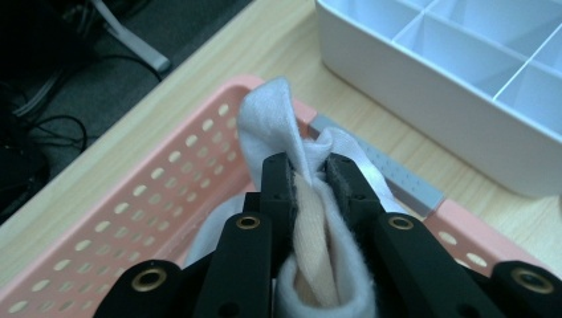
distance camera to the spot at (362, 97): 0.263 m
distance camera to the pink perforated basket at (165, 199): 0.202 m
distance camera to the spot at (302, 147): 0.115 m
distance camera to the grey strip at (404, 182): 0.143 m
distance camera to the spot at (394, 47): 0.184 m
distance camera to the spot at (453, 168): 0.224 m
